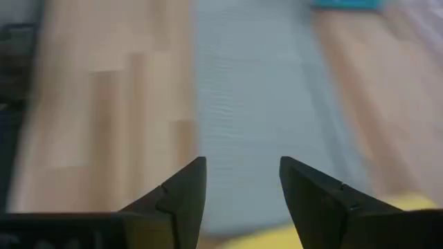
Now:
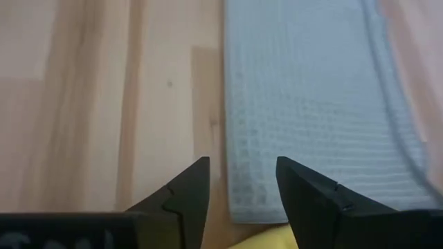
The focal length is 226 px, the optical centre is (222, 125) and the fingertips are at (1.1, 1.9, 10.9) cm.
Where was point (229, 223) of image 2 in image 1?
[207, 233]
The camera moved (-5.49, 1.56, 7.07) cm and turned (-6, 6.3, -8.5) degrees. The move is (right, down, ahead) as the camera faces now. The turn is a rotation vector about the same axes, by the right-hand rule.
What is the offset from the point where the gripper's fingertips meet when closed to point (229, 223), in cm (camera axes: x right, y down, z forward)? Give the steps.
In image 1: (207, 233)
Lens distortion: small
Corrected for the turn = (207, 233) rotated by (6, -6.3, 8.5) degrees = (169, 202)
Shift in x = 169 - 229 = -60 px
Pixels from centre = 169 - 222 = -53 px
Depth = (focal length * move right - pixels from centre * move ahead) / shift = (226 * (-5.49) - (-53) * 7.07) / (-60) = (-1240.74 - (-374.71)) / (-60) = -866.03 / (-60) = 14.4 cm
Right of the camera = (x - centre x) * depth / focal length = (229 - 222) * 14.4 / 226 = 0.4 cm
Down from the camera = (y - centre y) * depth / focal length = (223 - 125) * 14.4 / 226 = 6.2 cm
From the fingertips = (right, down, depth) - fingertips = (0.4, 6.2, 14.4) - (1.1, 1.9, 10.9) = (-0.7, 4.3, 3.5) cm
Would the fingertips close on that exact spot? no
